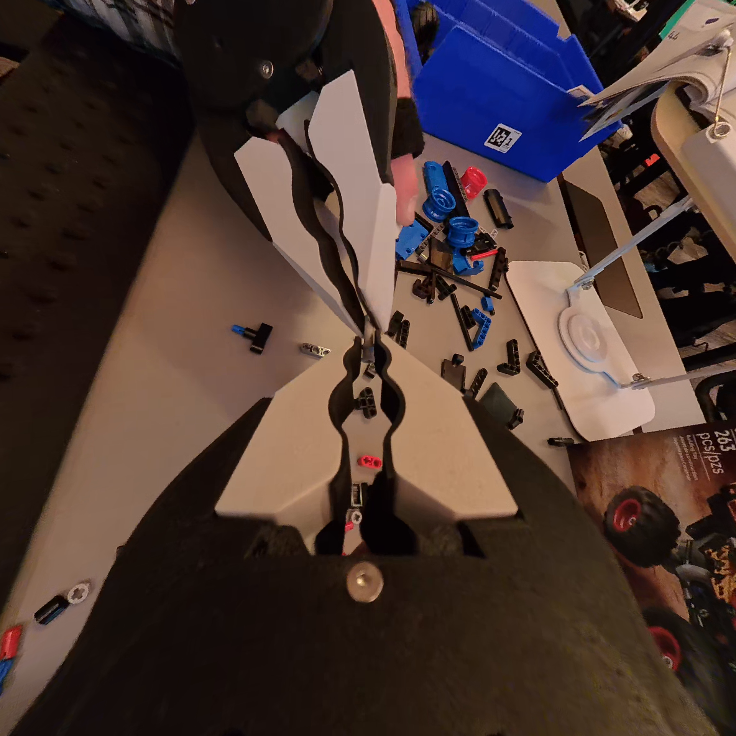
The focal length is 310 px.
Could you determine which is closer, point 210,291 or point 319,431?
point 319,431

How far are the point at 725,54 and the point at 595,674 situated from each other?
41.1 cm

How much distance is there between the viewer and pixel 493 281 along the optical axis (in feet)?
1.123

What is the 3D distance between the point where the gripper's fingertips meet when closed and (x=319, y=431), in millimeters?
78

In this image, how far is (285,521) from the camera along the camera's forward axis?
63mm

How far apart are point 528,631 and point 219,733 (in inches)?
1.63

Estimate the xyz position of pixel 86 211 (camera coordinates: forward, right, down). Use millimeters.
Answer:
(186, -170, -95)

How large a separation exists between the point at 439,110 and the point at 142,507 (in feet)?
1.618

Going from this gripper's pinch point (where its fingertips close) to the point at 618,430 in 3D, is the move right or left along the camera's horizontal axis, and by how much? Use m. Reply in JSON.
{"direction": "right", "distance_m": 0.276}

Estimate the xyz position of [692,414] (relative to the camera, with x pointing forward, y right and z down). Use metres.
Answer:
(0.426, 0.448, 0.065)

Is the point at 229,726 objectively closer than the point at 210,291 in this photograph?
Yes

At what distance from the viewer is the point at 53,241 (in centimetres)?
17.3

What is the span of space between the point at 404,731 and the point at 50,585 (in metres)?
0.192

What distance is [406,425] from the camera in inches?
3.33

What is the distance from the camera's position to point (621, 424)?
348 millimetres

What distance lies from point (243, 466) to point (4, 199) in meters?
0.230

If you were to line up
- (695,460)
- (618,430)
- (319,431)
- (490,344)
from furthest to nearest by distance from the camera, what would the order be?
1. (618,430)
2. (490,344)
3. (695,460)
4. (319,431)

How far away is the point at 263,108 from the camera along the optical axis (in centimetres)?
13.3

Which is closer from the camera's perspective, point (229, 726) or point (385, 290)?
point (229, 726)

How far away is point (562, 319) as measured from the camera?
0.366 meters

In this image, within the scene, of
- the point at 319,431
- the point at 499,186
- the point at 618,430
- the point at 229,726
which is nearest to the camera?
the point at 229,726

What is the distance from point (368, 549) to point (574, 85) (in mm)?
690

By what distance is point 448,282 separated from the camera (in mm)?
323

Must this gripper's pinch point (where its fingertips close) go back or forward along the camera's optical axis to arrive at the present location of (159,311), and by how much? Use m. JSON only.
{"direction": "forward", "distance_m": 0.049}

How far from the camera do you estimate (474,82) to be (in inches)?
13.79

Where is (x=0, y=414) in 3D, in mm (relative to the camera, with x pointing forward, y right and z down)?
(141, -167, 21)

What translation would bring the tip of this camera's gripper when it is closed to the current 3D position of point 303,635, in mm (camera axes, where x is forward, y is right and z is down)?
(-109, -10, 53)
